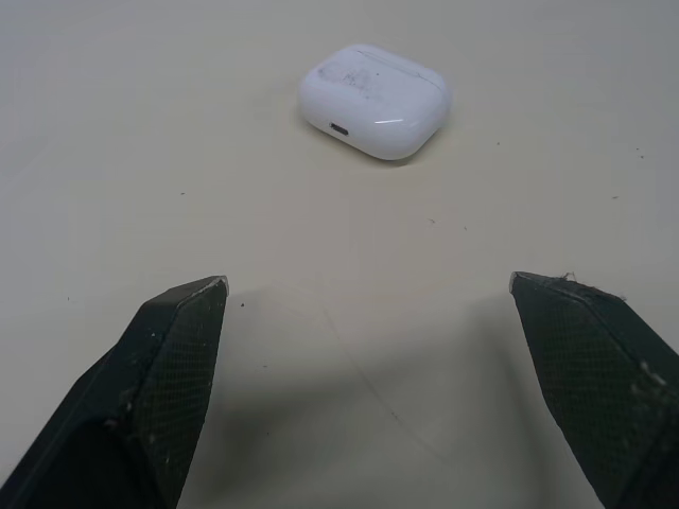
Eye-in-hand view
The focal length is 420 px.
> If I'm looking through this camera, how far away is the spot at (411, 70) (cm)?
14.1 centimeters
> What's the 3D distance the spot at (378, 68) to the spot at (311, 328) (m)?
0.091 meters
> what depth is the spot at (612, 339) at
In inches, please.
2.5 inches
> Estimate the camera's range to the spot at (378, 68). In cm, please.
14.1 centimeters
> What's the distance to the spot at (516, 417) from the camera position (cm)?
9.5 centimeters
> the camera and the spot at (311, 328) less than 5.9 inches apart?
Yes
